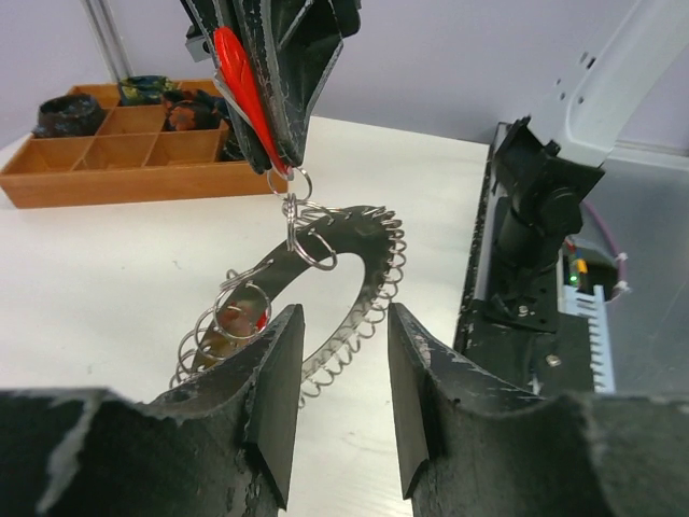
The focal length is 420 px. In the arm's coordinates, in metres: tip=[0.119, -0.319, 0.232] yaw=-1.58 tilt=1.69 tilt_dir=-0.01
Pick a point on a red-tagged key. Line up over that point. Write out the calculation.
Red-tagged key: pixel (235, 69)
Going straight down, the gripper lands at: (354, 504)
Gap right in the image ~ -0.030 m
Gap up in the image ~ 0.035 m
Image right, in the arm's axes = (cos(yaw), sin(yaw)) = (cos(-1.58), sin(-1.58)) = (-0.009, -1.000)
Image up, in the arm's axes = (-sin(yaw), cos(yaw)) = (1.000, -0.009)
Move = gap right * image right + gap up * image up = -0.030 * (-0.009, -1.000) + 0.035 * (1.000, -0.009) = (0.035, 0.030) m
Target = tip + move = (0.119, -0.319) + (0.035, 0.030) = (0.154, -0.289) m
Length of the move = sqrt(0.035**2 + 0.030**2) = 0.046 m
Lined up before moving (within 0.02 m)? 0.046 >= 0.02, so no
